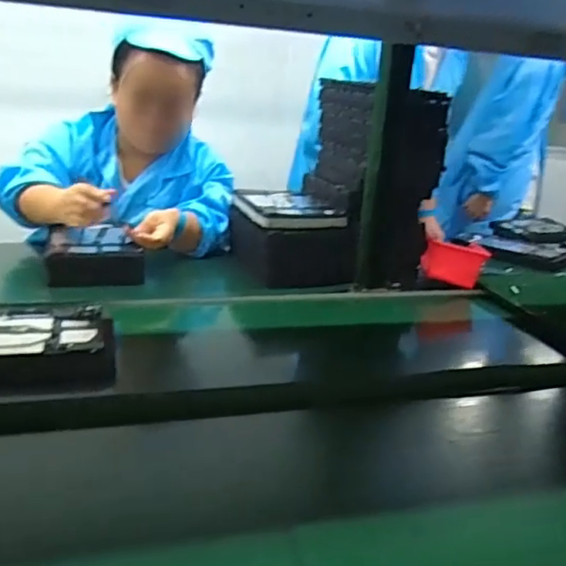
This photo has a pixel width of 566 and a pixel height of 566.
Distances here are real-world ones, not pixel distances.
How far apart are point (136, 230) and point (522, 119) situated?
151.9cm

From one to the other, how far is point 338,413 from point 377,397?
0.281 ft

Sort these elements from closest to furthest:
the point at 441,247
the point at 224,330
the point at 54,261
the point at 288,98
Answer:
1. the point at 54,261
2. the point at 441,247
3. the point at 224,330
4. the point at 288,98

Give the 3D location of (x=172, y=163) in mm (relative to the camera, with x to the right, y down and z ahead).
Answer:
(-225, -242, 1219)

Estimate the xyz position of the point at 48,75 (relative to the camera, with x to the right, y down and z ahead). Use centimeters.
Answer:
(-95.2, -84.3, 243.6)

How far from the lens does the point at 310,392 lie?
3.935 feet

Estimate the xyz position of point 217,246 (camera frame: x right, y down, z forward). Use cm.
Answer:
(-13.6, -7.5, 123.6)

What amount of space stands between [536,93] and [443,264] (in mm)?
1169

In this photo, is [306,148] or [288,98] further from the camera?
[288,98]

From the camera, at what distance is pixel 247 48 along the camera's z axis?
2331 mm

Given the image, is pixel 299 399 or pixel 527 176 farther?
pixel 527 176

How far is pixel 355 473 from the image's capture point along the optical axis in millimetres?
1215

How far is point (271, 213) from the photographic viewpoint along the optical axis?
3.359 feet

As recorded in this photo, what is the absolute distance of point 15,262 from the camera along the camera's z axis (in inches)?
41.52

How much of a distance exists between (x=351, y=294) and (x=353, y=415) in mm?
292

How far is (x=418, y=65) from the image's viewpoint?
146.8cm

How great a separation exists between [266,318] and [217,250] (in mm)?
204

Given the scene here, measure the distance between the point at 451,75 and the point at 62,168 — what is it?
1.035 m

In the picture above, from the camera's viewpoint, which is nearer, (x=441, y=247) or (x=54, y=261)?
(x=54, y=261)

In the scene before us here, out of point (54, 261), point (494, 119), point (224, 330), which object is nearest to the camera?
point (54, 261)

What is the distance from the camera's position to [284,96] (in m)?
2.393

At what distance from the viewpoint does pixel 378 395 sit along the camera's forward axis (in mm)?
1208

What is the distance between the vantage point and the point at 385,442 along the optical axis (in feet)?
3.992
